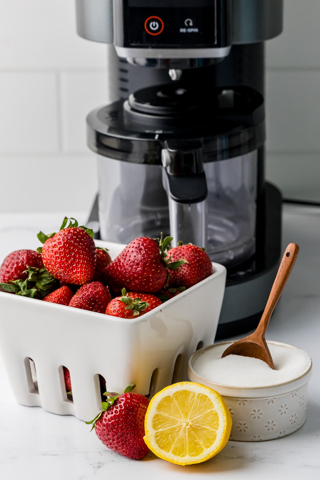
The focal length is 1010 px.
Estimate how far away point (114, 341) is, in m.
0.72
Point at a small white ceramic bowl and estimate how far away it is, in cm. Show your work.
Position in the image: (261, 403)
Opposite edges: (189, 379), (304, 418)
Span in pixels = √((304 − 189)² + (418 − 379)²) = 121 px
Actual span ≈ 8.8 cm
Depth = focal length × actual span ÷ span in pixels = 1010 × 8.8 ÷ 121 = 73.5 cm
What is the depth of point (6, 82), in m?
1.20
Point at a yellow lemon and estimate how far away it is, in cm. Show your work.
Position in the image: (187, 424)
Opposite edges: (146, 432), (230, 415)
Span in pixels = √((230 − 146)² + (432 − 415)²) = 86 px
Actual span ≈ 6.0 cm
Depth = focal length × actual span ÷ span in pixels = 1010 × 6.0 ÷ 86 = 70.5 cm
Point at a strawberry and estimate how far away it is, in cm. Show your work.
Position in the image: (141, 266)
Opposite edges: (107, 282), (171, 239)
Span in pixels = √((171 − 107)² + (282 − 239)²) = 77 px
Actual span ≈ 5.8 cm
Depth = focal length × actual span ÷ span in pixels = 1010 × 5.8 ÷ 77 = 76.1 cm
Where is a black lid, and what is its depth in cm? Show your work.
Position in the image: (179, 122)
Opposite edges: (88, 129), (264, 116)
Span in pixels = √((264 − 88)² + (129 − 116)²) = 176 px
Actual span ≈ 15.8 cm
Depth = focal length × actual span ÷ span in pixels = 1010 × 15.8 ÷ 176 = 90.7 cm
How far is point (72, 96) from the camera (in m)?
1.20
